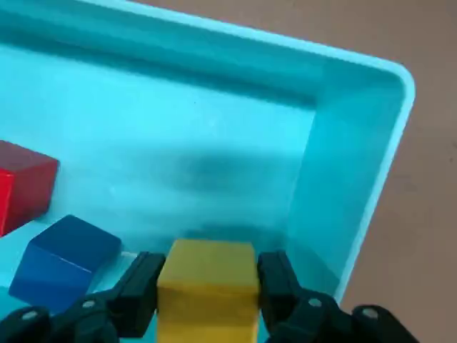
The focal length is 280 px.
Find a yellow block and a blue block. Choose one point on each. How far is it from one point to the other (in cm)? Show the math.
Yellow block: pixel (206, 285), depth ≈ 11.8 cm
Blue block: pixel (68, 253), depth ≈ 19.7 cm
Gap in the image plane ≈ 10.7 cm
Depth gap = 19.7 - 11.8 = 7.9 cm
Total distance = sqrt(gap in the image plane^2 + depth gap^2) = sqrt(10.7^2 + 7.9^2) = 13.3 cm
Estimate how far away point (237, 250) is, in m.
0.15
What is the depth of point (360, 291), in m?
0.26
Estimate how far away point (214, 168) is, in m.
0.23
